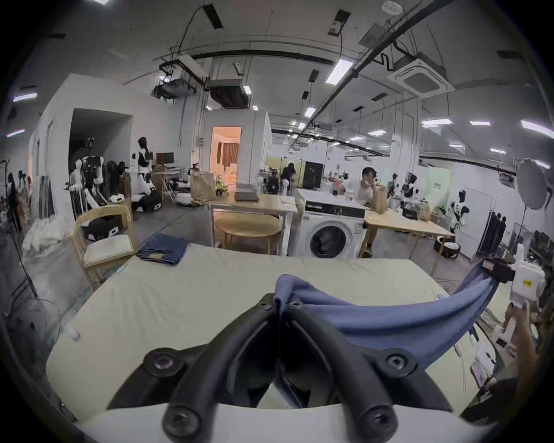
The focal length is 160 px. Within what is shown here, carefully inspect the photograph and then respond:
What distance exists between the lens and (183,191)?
3402mm

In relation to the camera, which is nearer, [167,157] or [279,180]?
[279,180]

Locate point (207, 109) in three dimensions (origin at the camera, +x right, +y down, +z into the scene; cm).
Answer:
(-264.8, -425.3, 488.5)

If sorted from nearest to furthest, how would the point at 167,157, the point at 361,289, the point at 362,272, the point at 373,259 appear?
the point at 361,289
the point at 362,272
the point at 373,259
the point at 167,157

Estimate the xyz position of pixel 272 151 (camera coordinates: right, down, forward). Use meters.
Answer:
(-0.230, -3.199, 7.002)

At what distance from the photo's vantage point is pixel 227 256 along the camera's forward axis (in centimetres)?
90.3

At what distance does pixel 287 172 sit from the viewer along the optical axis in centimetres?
573.3

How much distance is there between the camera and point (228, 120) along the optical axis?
5142 millimetres

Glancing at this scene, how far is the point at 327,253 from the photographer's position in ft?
4.951

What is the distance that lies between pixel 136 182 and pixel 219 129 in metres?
3.933

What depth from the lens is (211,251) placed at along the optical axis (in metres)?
0.910

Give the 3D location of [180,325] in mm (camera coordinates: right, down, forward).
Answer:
(-331, 354, 424)

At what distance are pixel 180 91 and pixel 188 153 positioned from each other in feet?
7.260

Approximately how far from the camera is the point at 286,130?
6687mm

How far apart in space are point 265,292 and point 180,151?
595.1cm

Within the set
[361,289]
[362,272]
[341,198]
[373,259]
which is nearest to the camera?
[361,289]

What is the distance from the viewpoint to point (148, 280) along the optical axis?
56.2cm

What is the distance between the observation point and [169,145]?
4334 mm

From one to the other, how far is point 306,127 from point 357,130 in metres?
2.459

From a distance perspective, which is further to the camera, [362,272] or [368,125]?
[368,125]

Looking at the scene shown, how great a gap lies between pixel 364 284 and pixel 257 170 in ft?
18.523

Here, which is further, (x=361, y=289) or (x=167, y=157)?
(x=167, y=157)

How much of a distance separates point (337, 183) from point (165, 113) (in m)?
5.689
